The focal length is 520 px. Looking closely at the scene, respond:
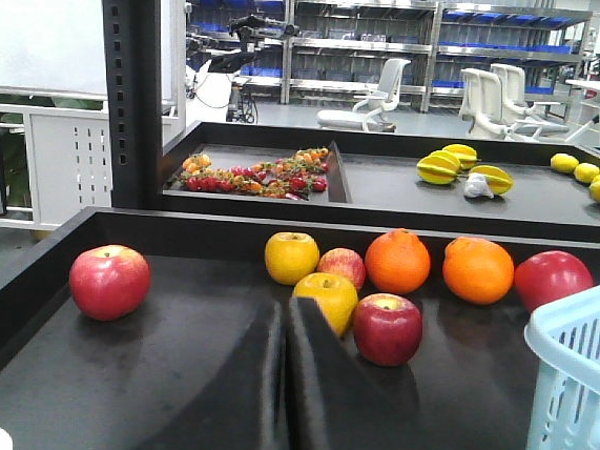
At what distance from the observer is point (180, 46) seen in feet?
4.614

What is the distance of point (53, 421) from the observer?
480mm

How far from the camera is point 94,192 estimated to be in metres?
1.552

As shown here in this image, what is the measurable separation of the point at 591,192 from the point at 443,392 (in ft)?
3.012

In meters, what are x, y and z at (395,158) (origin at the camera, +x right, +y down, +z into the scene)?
(0.290, -0.204, 1.588)

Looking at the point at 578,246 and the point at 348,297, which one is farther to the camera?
the point at 578,246

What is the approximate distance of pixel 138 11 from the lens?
0.762 meters

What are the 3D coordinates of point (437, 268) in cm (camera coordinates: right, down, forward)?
(21.6, 6.9, 83.1)

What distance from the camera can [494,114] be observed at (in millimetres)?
2928

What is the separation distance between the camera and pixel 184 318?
0.668 metres

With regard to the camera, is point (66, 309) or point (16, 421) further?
point (66, 309)

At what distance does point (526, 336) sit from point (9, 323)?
1.752 ft

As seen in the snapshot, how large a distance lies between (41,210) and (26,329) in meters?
1.097

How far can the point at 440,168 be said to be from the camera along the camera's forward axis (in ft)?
4.314

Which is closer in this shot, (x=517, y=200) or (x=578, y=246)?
(x=578, y=246)

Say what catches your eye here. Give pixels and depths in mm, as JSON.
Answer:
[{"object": "basket", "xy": [582, 394], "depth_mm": 399}, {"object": "red apple", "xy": [386, 328], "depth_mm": 581}]

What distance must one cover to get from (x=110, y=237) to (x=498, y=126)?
2.540m

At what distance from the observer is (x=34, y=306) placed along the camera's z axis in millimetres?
635
